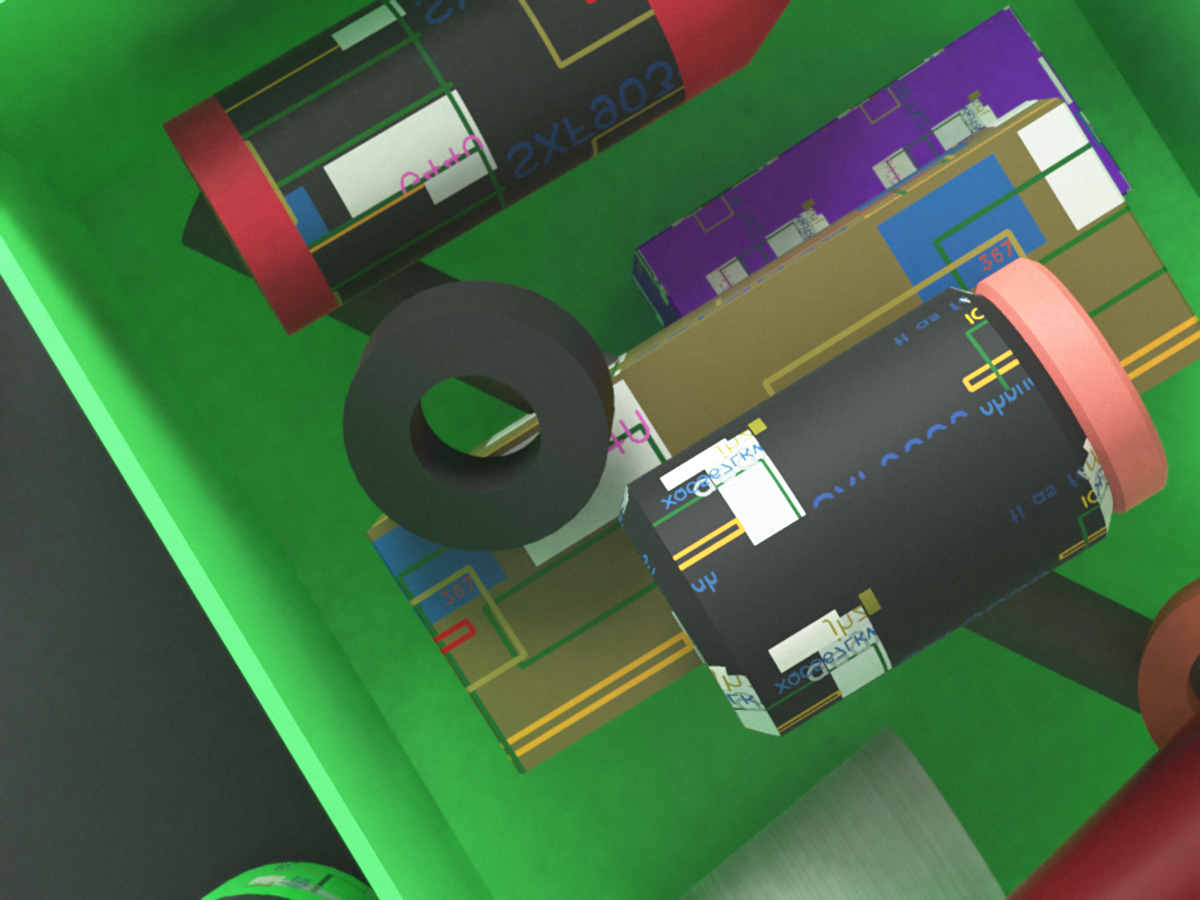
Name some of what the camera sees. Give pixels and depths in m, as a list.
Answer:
- jar [894, 494]: 0.637 m

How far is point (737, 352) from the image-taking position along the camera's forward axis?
2.323ft

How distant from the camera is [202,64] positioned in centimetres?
78.5

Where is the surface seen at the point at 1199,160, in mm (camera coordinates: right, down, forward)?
(177, -85, 832)

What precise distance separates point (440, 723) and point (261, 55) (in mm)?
204

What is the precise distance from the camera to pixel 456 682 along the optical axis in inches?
33.25

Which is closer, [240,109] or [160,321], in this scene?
[240,109]

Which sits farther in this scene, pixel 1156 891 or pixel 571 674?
pixel 571 674

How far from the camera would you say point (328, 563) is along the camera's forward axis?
84.7cm

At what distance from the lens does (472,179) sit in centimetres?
71.3

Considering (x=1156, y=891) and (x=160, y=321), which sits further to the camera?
(x=160, y=321)

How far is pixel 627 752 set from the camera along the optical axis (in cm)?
84.3

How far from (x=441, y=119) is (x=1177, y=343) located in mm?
192

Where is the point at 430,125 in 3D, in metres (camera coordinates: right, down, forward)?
(-0.042, -0.081, 0.704)

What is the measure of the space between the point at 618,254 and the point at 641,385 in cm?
14.9

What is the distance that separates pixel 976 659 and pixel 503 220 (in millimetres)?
194

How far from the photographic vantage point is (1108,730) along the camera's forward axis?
33.22 inches

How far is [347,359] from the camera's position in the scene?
2.791 ft
